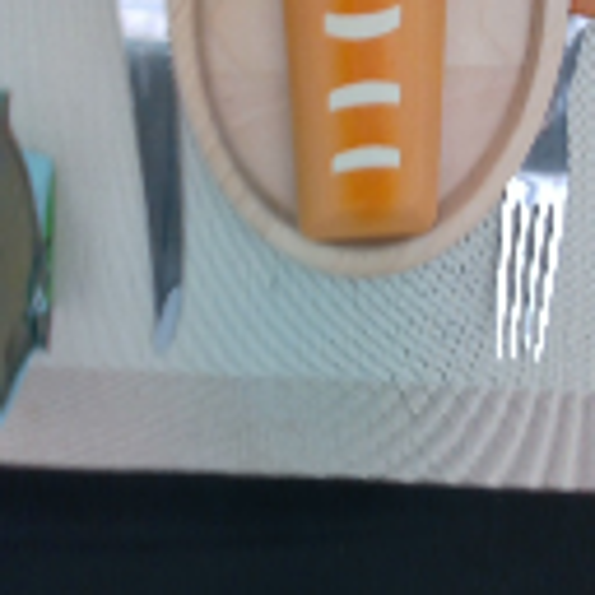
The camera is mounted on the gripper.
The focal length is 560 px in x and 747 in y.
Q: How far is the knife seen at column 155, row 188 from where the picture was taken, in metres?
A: Roughly 0.233 metres.
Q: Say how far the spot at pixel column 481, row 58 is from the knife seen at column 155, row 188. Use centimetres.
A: Estimated: 13.4 centimetres.
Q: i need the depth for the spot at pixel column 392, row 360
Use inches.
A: Its depth is about 10.5 inches.
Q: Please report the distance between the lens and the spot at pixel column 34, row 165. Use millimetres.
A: 220 millimetres from the camera.
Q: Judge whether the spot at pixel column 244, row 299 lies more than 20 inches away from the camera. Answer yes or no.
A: No
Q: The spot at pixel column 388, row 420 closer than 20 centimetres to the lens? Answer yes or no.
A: No
